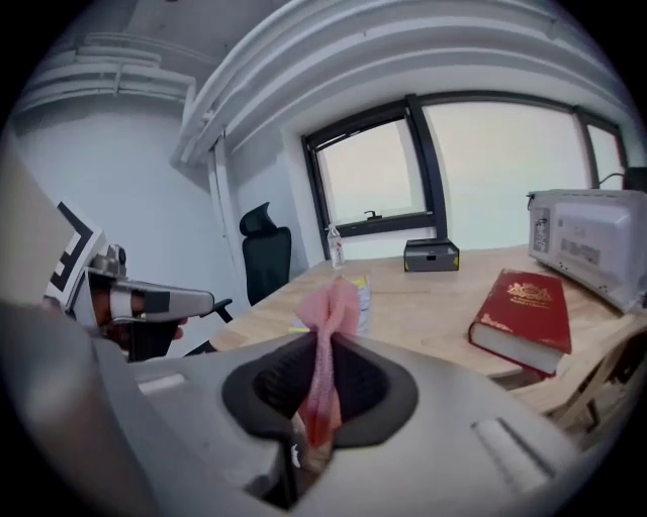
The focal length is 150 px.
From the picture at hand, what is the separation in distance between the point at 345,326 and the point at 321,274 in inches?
25.69

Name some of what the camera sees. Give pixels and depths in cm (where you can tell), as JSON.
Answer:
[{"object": "pink cloth", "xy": [329, 343], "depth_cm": 9.8}, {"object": "red book", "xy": [526, 308]}]

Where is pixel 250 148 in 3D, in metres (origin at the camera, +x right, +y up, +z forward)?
(-0.676, 0.993, 1.136)

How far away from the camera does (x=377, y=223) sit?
43.69 inches

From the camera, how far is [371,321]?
0.338m

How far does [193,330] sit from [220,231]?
3.380 feet

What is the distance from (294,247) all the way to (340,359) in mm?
1124

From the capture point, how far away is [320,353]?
3.74 inches

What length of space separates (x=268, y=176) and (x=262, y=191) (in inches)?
5.54

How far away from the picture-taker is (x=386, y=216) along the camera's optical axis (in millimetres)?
1115

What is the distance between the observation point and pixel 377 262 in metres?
0.753

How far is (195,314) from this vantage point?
123 millimetres

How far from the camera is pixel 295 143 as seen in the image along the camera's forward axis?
108.3cm

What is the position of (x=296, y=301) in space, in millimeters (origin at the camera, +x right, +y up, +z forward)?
(-98, -156, 525)

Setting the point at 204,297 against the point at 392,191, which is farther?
the point at 392,191

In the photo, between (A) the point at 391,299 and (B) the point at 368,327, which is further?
(A) the point at 391,299

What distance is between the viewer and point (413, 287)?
0.433 meters
